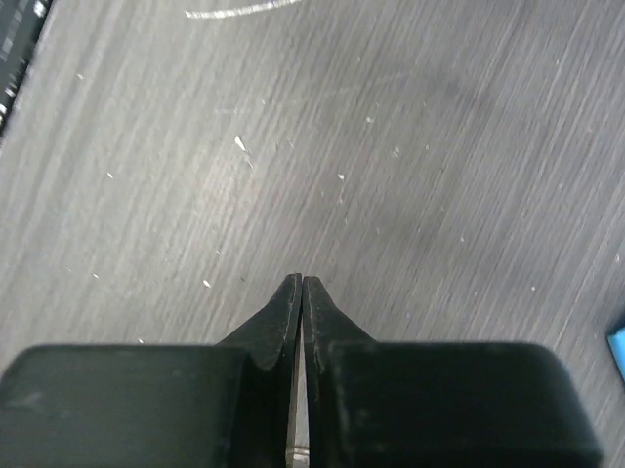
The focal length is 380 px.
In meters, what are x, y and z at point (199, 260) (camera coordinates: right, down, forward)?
(-0.060, 0.012, 0.213)

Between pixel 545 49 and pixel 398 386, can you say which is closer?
pixel 398 386

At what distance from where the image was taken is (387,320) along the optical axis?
221 mm

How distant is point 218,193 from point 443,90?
137 millimetres

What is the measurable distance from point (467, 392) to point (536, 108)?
0.766ft

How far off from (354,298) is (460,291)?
0.203ft

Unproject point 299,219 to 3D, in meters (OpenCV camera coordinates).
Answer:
(-0.004, -0.010, 0.214)

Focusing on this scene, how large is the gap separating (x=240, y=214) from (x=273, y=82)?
74 millimetres

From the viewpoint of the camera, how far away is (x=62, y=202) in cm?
20.6

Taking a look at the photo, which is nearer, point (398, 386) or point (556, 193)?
point (398, 386)

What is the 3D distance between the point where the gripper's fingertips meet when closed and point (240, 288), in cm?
7.5

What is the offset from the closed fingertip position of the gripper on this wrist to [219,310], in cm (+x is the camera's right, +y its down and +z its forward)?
(-4.7, 2.3, 6.6)

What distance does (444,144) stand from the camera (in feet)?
0.702

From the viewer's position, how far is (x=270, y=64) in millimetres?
206

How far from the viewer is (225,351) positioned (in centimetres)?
3.5

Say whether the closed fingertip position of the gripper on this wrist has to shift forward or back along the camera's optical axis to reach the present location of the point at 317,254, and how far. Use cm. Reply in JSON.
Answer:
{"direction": "forward", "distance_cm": 6.6}

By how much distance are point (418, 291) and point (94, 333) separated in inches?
7.28

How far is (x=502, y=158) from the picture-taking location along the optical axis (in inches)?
8.52

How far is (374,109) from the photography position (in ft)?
0.690

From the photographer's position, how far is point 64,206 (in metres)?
0.206

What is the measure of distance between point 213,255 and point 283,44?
12.1cm

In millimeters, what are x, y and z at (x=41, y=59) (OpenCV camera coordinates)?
(-139, -94, 199)

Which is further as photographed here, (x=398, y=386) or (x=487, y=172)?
(x=487, y=172)

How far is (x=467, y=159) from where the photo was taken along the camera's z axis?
0.215m

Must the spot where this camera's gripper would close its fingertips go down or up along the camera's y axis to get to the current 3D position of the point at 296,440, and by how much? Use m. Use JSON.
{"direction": "down", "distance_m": 0.036}
